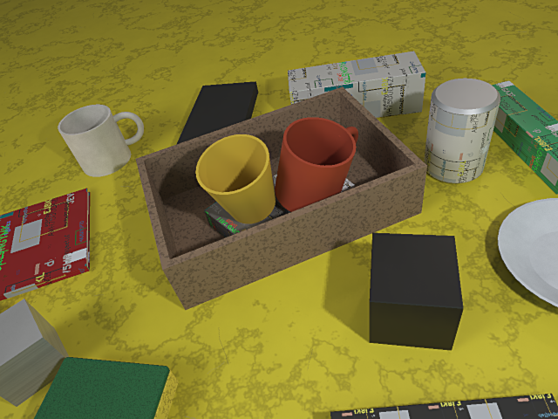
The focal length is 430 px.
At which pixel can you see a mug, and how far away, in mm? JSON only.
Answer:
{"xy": [100, 141], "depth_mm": 639}

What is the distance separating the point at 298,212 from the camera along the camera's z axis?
45.3 cm

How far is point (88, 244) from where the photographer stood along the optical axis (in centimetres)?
57.2

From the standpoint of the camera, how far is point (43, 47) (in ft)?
3.58

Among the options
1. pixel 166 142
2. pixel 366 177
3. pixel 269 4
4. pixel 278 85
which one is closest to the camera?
pixel 366 177

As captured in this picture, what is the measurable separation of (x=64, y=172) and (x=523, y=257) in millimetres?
657

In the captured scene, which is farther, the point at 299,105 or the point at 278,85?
the point at 278,85

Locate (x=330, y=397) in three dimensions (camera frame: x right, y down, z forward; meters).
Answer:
(0.046, 0.169, 0.391)

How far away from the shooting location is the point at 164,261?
17.07 inches

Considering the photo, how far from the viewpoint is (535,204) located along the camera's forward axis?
483 millimetres

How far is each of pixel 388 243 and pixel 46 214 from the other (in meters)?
0.48

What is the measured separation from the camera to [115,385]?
395 millimetres

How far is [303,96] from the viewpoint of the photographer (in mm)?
643

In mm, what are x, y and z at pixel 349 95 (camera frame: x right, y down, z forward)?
(96, -156, 594)

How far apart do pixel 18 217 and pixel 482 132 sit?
625 mm

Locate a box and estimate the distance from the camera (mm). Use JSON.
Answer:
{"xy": [414, 291], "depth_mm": 369}

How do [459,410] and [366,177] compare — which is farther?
[366,177]

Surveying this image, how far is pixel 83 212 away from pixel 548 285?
22.60 inches

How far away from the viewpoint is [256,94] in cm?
76.8
